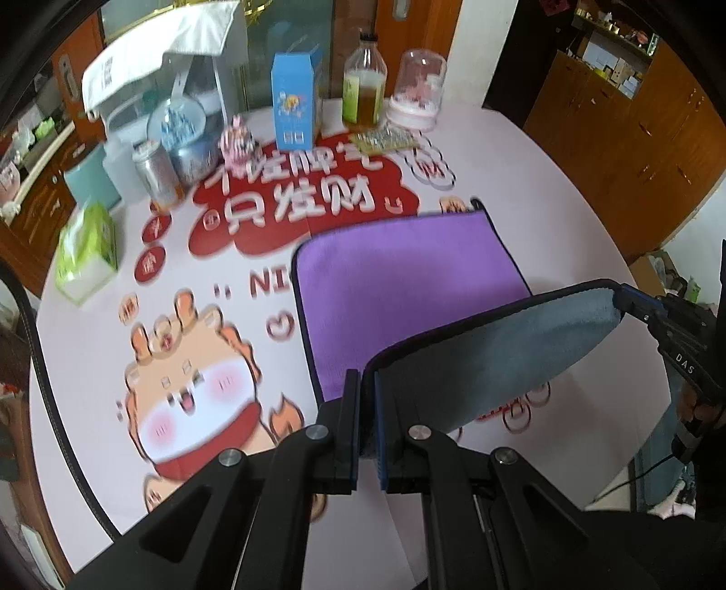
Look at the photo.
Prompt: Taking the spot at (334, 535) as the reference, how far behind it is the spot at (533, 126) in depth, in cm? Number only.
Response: 136.2

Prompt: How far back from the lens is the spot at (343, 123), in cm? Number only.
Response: 44.9

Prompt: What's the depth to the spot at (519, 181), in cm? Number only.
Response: 44.6

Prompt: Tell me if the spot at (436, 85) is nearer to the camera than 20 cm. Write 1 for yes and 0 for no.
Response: 0

